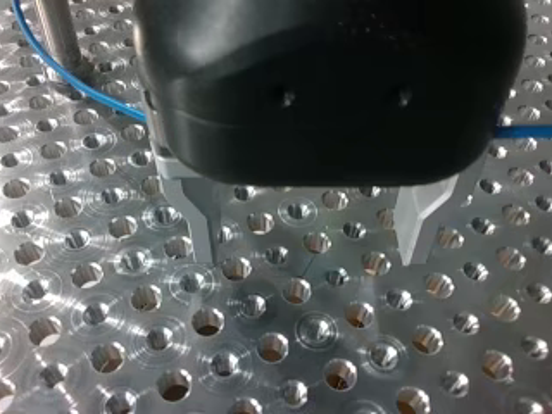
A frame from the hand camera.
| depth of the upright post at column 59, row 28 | 19.9 cm |
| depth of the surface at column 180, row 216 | 17.5 cm |
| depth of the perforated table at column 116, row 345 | 14.5 cm |
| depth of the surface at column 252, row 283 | 16.1 cm |
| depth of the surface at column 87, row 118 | 20.4 cm |
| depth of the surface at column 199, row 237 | 15.1 cm |
